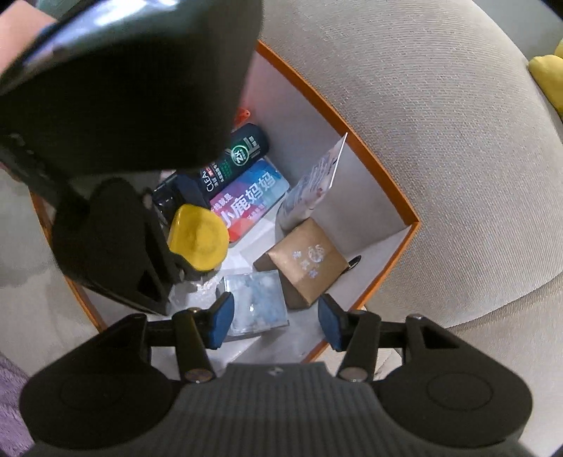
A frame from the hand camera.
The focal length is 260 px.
**Estimate depth: the spot at pixel (73,340). In cm, please. No need to be exact. Answer in JSON.**
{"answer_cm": 18}

**need distance the spot at pixel (294,200) to the spot at pixel (429,257)
In cm, please. No need to be exact. Answer in JSON.**
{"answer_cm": 14}

**The spot at pixel (294,200): how much farther than the spot at pixel (439,100), in cm? No need to be exact. Answer in JSON.**
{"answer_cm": 8}

**Depth to the spot at pixel (232,209), please. In cm, please. No need to be exact. Answer in JSON.**
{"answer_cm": 24}

